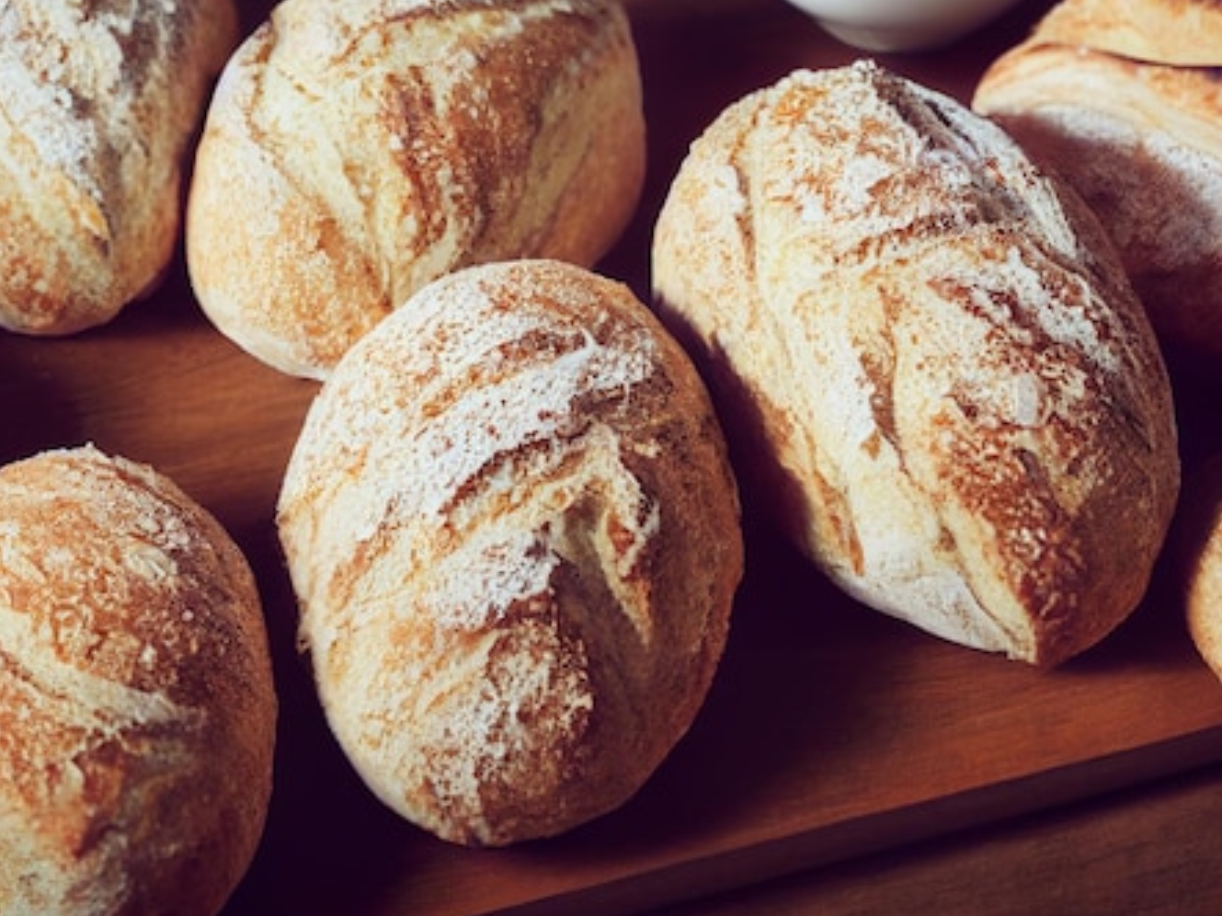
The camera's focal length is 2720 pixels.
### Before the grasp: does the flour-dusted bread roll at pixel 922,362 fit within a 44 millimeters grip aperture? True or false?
False.

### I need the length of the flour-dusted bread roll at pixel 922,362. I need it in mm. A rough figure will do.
141 millimeters.

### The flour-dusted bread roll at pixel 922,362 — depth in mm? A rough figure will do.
590 millimeters.

